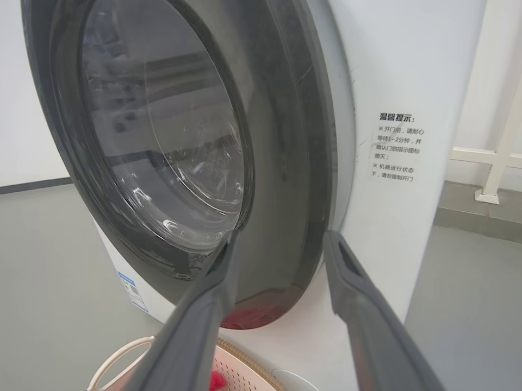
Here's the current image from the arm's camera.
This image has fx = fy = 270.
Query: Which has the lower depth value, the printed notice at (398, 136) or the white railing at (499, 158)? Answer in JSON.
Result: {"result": "printed notice"}
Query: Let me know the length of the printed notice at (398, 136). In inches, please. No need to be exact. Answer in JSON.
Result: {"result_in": 2}
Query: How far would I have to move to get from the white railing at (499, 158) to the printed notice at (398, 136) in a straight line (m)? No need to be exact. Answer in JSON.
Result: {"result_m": 0.83}
